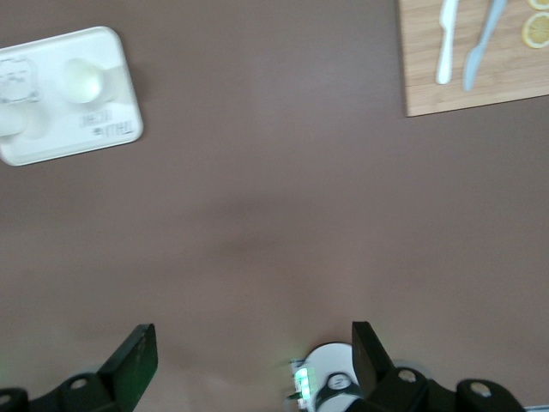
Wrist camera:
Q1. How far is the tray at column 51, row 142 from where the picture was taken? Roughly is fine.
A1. 69cm

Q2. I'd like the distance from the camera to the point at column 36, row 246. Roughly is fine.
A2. 75cm

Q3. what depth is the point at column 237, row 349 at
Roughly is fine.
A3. 79cm

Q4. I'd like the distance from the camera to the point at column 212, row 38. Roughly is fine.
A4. 63cm

